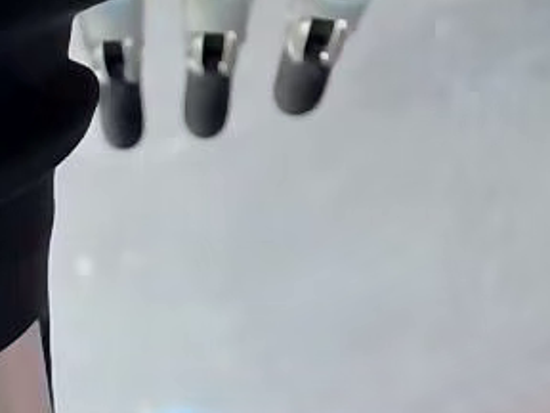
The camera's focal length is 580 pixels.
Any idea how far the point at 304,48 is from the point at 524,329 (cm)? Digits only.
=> 18.5
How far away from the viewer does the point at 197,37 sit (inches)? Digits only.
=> 6.2
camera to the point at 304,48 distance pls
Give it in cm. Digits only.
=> 16.7
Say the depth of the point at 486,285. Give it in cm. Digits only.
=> 28.4
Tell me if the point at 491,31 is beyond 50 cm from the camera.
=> no
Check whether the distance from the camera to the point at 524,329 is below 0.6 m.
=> yes
